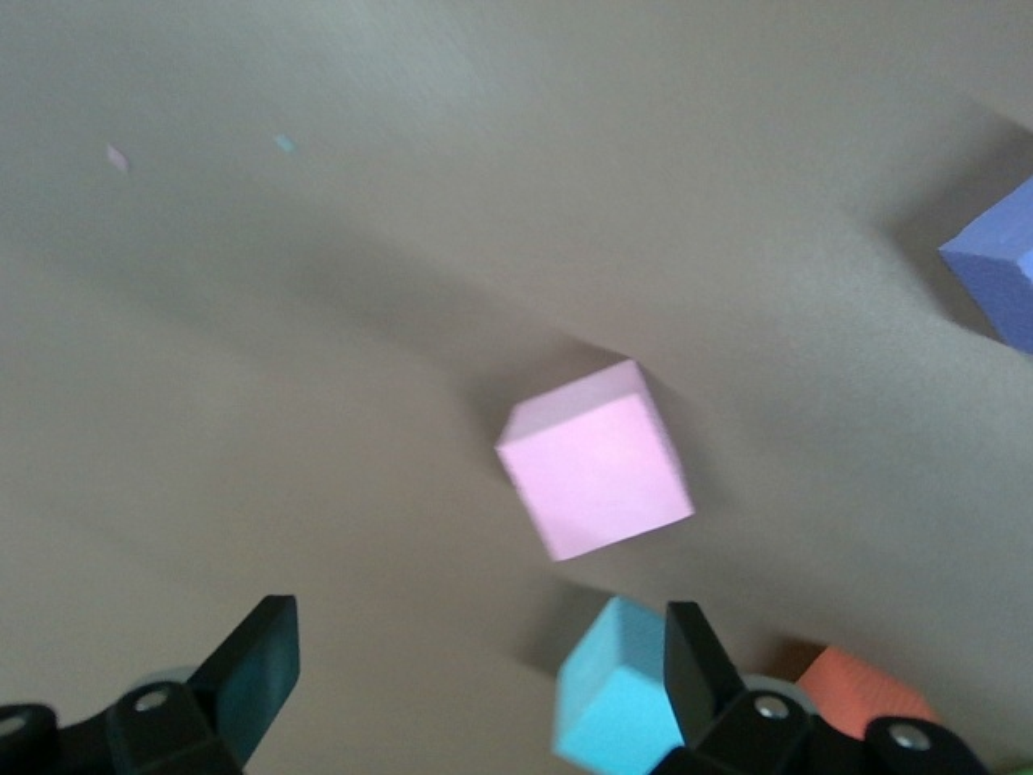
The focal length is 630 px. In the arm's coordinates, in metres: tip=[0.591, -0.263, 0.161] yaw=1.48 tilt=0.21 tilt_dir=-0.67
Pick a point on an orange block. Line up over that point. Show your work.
Orange block: at (851, 693)
Where the gripper would land: (526, 473)
Gap right in the image ≈ 0.158 m
Gap up in the image ≈ -0.126 m
Image right, in the arm's axes = (cos(yaw), sin(yaw)) = (cos(1.48), sin(1.48)) = (0.091, 0.996)
Image up, in the arm's axes = (-sin(yaw), cos(yaw)) = (-0.996, 0.091)
Move = gap right × image right + gap up × image up = 0.158 × (0.091, 0.996) + (-0.126) × (-0.996, 0.091) = (0.140, 0.146) m
Goal = tip + move = (0.591, -0.263) + (0.140, 0.146) = (0.731, -0.117) m
Distance to move = √(0.140² + 0.146²) = 0.202 m
Lined up before moving (within 0.02 m)? 0.202 ≥ 0.02, so no
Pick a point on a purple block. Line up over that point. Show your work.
Purple block: at (586, 452)
Where the gripper would land: (526, 473)
Gap right in the image ≈ 0.025 m
Gap up in the image ≈ 0.010 m
Image right, in the arm's axes = (cos(yaw), sin(yaw)) = (cos(1.48), sin(1.48)) = (0.091, 0.996)
Image up, in the arm's axes = (-sin(yaw), cos(yaw)) = (-0.996, 0.091)
Move = gap right × image right + gap up × image up = 0.025 × (0.091, 0.996) + 0.010 × (-0.996, 0.091) = (-0.008, 0.026) m
Goal = tip + move = (0.591, -0.263) + (-0.008, 0.026) = (0.583, -0.237) m
Distance to move = √((-0.008)² + 0.026²) = 0.027 m
Lined up before moving (within 0.02 m)? 0.027 ≥ 0.02, so no
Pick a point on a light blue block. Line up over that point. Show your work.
Light blue block: at (615, 717)
Where the gripper would land: (526, 473)
Gap right in the image ≈ 0.041 m
Gap up in the image ≈ -0.129 m
Image right, in the arm's axes = (cos(yaw), sin(yaw)) = (cos(1.48), sin(1.48)) = (0.091, 0.996)
Image up, in the arm's axes = (-sin(yaw), cos(yaw)) = (-0.996, 0.091)
Move = gap right × image right + gap up × image up = 0.041 × (0.091, 0.996) + (-0.129) × (-0.996, 0.091) = (0.132, 0.029) m
Goal = tip + move = (0.591, -0.263) + (0.132, 0.029) = (0.723, -0.234) m
Distance to move = √(0.132² + 0.029²) = 0.135 m
Lined up before moving (within 0.02 m)? 0.135 ≥ 0.02, so no
